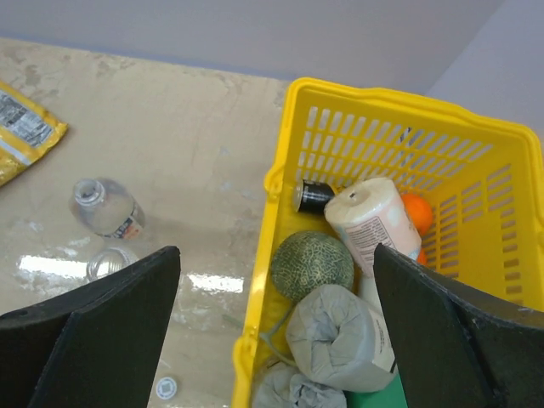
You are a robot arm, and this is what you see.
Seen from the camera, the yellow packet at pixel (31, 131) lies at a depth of 55.8 cm.
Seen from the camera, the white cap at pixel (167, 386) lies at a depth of 47.7 cm.
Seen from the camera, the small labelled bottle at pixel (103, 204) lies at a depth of 38.0 cm.
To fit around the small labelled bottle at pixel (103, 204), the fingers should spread 6.3 cm.
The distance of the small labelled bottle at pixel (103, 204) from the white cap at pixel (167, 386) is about 28.0 cm.
